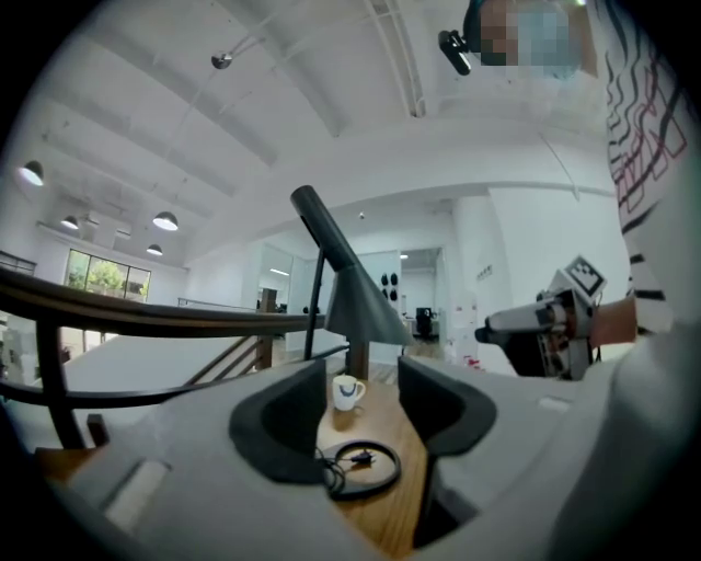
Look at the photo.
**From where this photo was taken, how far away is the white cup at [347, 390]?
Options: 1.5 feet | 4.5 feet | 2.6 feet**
1.5 feet

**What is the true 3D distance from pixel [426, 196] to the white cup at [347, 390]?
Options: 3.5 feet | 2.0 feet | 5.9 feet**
5.9 feet

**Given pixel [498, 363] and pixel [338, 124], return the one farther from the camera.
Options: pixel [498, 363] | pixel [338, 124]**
pixel [338, 124]

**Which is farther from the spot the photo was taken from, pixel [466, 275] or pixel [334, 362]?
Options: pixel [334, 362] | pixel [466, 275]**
pixel [334, 362]

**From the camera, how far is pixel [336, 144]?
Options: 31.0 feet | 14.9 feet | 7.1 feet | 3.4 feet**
7.1 feet

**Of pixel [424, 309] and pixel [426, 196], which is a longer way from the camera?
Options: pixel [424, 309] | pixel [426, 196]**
pixel [424, 309]

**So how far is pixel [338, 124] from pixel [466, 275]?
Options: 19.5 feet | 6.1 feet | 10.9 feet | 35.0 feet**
10.9 feet

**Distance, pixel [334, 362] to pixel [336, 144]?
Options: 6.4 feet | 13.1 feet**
13.1 feet

